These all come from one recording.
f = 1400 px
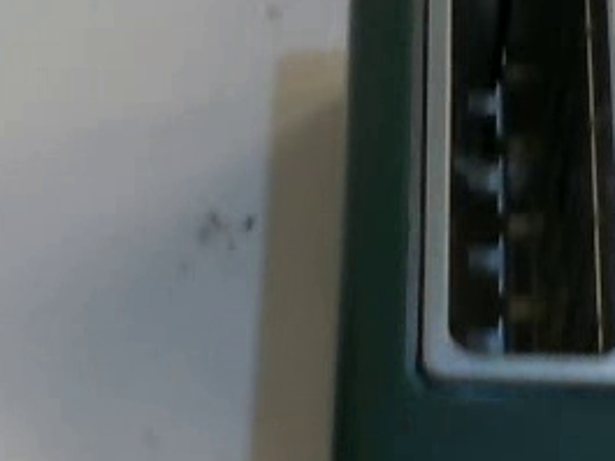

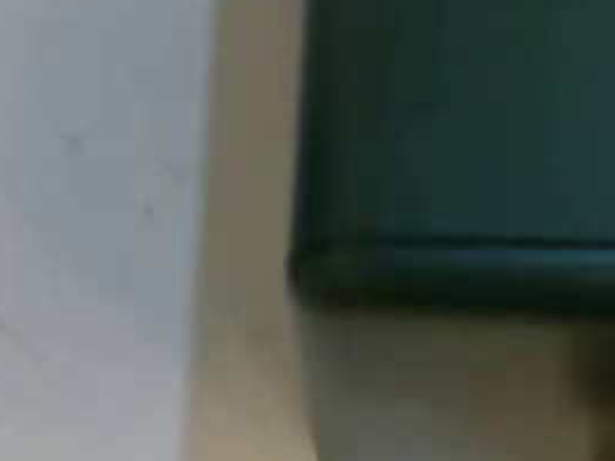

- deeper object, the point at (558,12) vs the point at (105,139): The point at (105,139).
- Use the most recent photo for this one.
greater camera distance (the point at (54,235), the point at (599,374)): The point at (54,235).
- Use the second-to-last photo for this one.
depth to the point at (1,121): 49 centimetres.
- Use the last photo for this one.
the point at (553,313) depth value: 16 centimetres.
